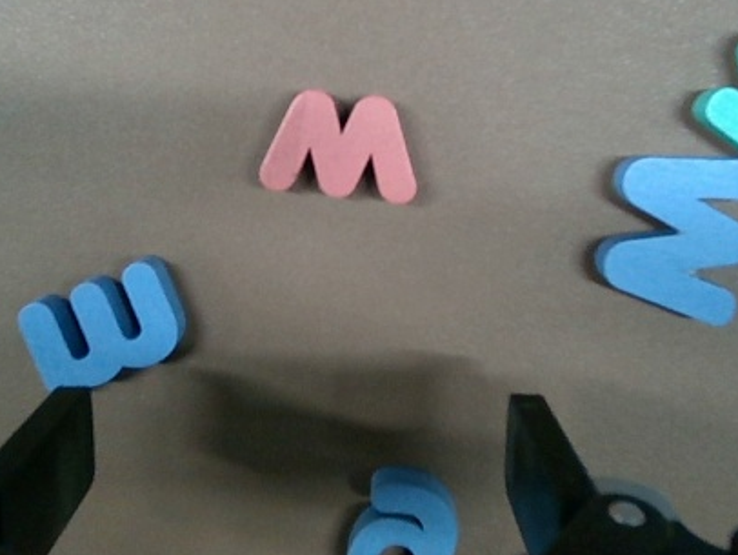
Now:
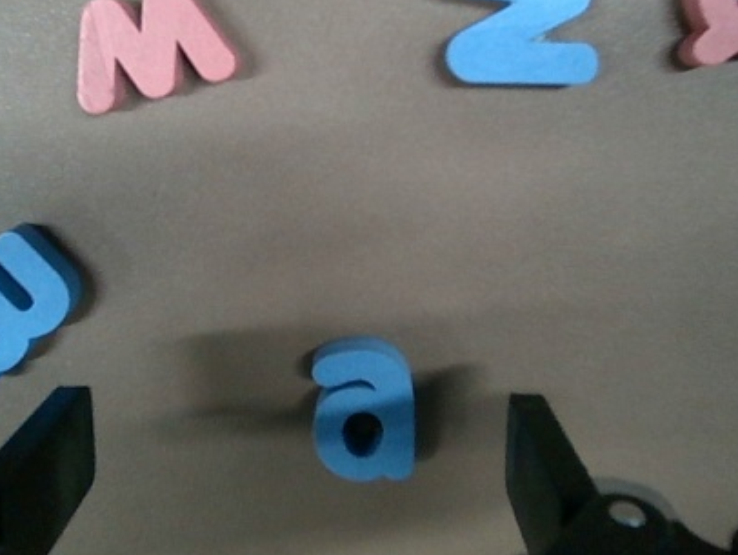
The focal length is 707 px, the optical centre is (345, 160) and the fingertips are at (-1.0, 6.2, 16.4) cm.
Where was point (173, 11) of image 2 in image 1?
[378, 127]
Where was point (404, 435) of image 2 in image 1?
out of view
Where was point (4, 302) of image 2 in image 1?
[113, 325]
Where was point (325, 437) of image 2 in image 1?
[359, 554]
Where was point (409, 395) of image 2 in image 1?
[451, 549]
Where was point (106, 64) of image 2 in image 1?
[299, 150]
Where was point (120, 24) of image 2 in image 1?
[326, 120]
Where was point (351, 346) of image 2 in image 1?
[416, 481]
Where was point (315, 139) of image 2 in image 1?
[453, 281]
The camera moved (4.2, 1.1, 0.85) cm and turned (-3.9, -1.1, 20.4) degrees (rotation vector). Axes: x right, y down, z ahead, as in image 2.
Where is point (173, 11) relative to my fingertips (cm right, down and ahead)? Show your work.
Same point in image 1: (378, 127)
Lens distortion: small
Corrected for the turn = (378, 127) rotated by (3.9, 1.1, -20.4) degrees = (369, 68)
Parallax in x = 369 - 173 = 196 px
Pixels from centre = 369 - 345 = 24 px
Depth = (focal length · move right - pixels from centre · move ahead) / parallax = (707 · 4.2 - 24 · 0.85) / 196 = (2969.4 - 20.4) / 196 = 2949 / 196 = 15.0 cm
Right of the camera = (x - centre x) · depth / focal length = (173 - 345) · 15.0 / 707 = -3.6 cm
Down from the camera = (y - centre y) · depth / focal length = (11 - 160) · 15.0 / 707 = -3.2 cm
Offset = (right, down, depth) - fingertips = (-3.6, -3.2, 15.0) - (-1.0, 6.2, 16.4) = (-2.6, -9.4, -1.4) cm
Is that point where the fingertips would close? no
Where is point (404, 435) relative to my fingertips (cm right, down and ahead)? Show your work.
Same point in image 1: out of view, so can't triangulate
Depth by eye ≈ 16.3 cm
Right of the camera = (x - centre x) · depth / focal length = (404 - 345) · 16.3 / 707 = 1.4 cm
Down from the camera = (y - centre y) · depth / focal length = (435 - 160) · 16.3 / 707 = 6.3 cm
Offset = (right, down, depth) - fingertips = (1.4, 6.3, 16.3) - (-1.0, 6.2, 16.4) = (2.4, 0.1, -0.1) cm
Is that point where the fingertips would close? maybe
